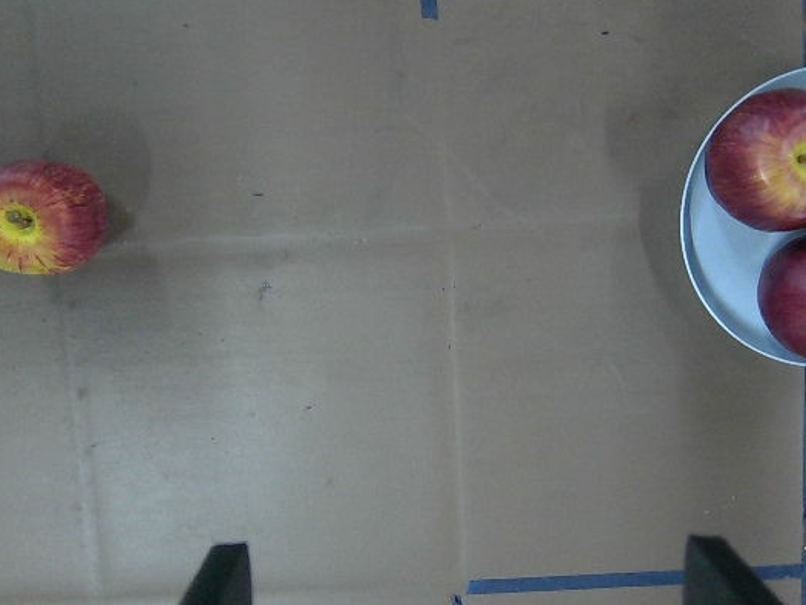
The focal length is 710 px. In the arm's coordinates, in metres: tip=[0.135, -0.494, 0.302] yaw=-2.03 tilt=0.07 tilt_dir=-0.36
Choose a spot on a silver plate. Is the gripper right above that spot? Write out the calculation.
Silver plate: at (725, 253)
Going straight down, the gripper lands at: (437, 373)
Error right in the picture ≈ 0.181 m
Error up in the picture ≈ 0.073 m
Picture right, in the arm's axes = (cos(yaw), sin(yaw)) = (cos(-2.03), sin(-2.03)) = (-0.443, -0.896)
Picture up, in the arm's axes = (-sin(yaw), cos(yaw)) = (0.896, -0.443)
Move = error right × picture right + error up × picture up = 0.181 × (-0.443, -0.896) + 0.073 × (0.896, -0.443) = (-0.015, -0.195) m
Goal = tip + move = (0.135, -0.494) + (-0.015, -0.195) = (0.120, -0.689) m
Distance to move = √((-0.015)² + (-0.195)²) = 0.196 m
Lined up (within 0.02 m)? 0.196 ≥ 0.02, so no
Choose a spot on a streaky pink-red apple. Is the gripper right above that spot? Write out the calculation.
Streaky pink-red apple: at (783, 163)
Going straight down, the gripper lands at: (437, 373)
Error right in the picture ≈ 0.184 m
Error up in the picture ≈ 0.118 m
Picture right, in the arm's axes = (cos(yaw), sin(yaw)) = (cos(-2.03), sin(-2.03)) = (-0.443, -0.896)
Picture up, in the arm's axes = (-sin(yaw), cos(yaw)) = (0.896, -0.443)
Move = error right × picture right + error up × picture up = 0.184 × (-0.443, -0.896) + 0.118 × (0.896, -0.443) = (0.024, -0.217) m
Goal = tip + move = (0.135, -0.494) + (0.024, -0.217) = (0.159, -0.711) m
Distance to move = √(0.024² + (-0.217)²) = 0.218 m
Lined up (within 0.02 m)? 0.218 ≥ 0.02, so no
